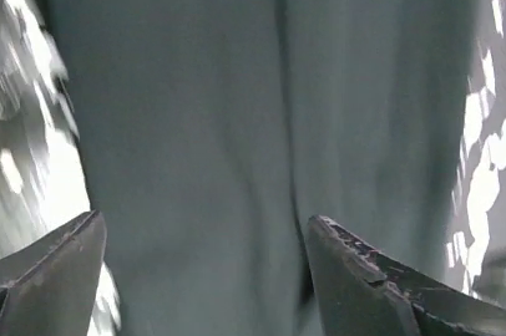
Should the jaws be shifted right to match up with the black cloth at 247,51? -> yes
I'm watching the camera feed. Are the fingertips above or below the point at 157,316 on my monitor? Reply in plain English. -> The fingertips appear above the point at 157,316 in the photo.
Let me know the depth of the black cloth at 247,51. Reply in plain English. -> Relative to the camera, the black cloth at 247,51 sits at a depth of 22.3 centimeters.
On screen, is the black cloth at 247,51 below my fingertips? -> No.
